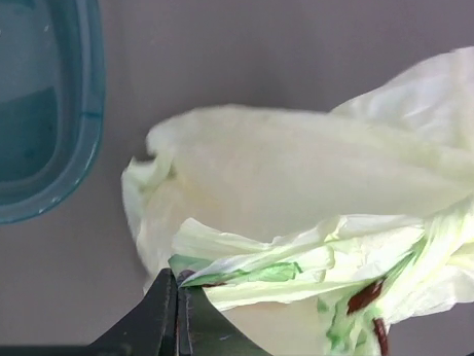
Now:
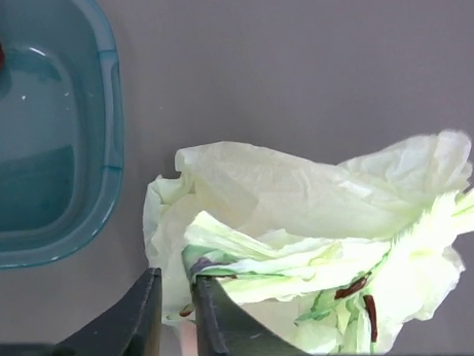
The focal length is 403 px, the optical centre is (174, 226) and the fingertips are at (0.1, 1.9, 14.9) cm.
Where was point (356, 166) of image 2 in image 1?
[363, 108]
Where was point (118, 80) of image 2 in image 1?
[97, 12]
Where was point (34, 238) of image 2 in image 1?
[19, 189]
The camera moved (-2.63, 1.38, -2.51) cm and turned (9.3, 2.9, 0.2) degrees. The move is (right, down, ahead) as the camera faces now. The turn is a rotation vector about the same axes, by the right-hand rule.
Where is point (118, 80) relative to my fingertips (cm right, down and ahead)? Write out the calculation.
Same point in image 1: (97, 12)
Lens distortion: small
With the camera's turn undone = (97, 12) rotated by (-9.3, -2.9, -0.2) degrees = (81, 88)
Shift in x = 81 - 118 = -37 px
Pixels from centre = 81 - 174 = -93 px
Depth = (focal length * move right - pixels from centre * move ahead) / shift = (403 * (-2.63) - (-93) * (-2.51)) / (-37) = (-1059.89 - 233.43) / (-37) = -1293.32 / (-37) = 35.0 cm
Right of the camera = (x - centre x) * depth / focal length = (118 - 174) * 35.0 / 403 = -4.9 cm
Down from the camera = (y - centre y) * depth / focal length = (80 - 226) * 35.0 / 403 = -12.7 cm
Offset = (right, down, depth) - fingertips = (-4.9, -12.7, 35.0) - (0.1, 1.9, 14.9) = (-5.0, -14.6, 20.1) cm
Would the fingertips close on that exact spot? no
